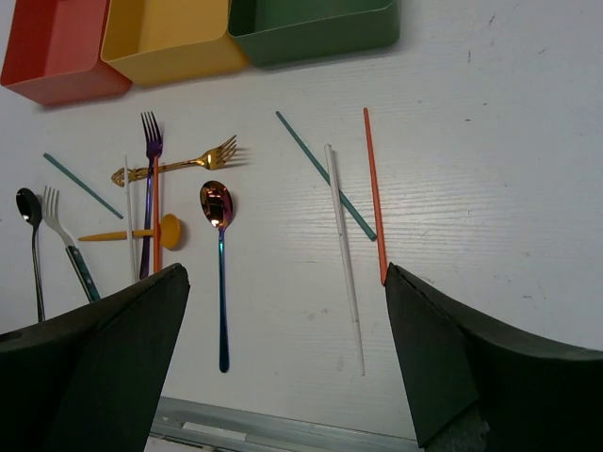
Measured left/right from the fingertips, the purple fork @ [154, 137] sits 189 millimeters left.
For the fingertips to be even with the thin white chopstick @ [334, 176], the arm must advance 208 millimeters.
To reach the thin white chopstick @ [334, 176], the hand has to go right.
Counting only the direction the gripper points, the thin orange chopstick @ [367, 120] is ahead of the jaw tips by 257 millimeters.
Lining my fingers up with the gold fork @ [217, 157] takes a sideways move of 96 millimeters left.
With respect to the gripper tips, the lateral displacement of the thin orange chopstick @ [367, 120] is 75 millimeters right.
Ignoring sideways offset, the purple fork @ [154, 137] is ahead of the fingertips along the gripper's pointing direction by 315 millimeters.
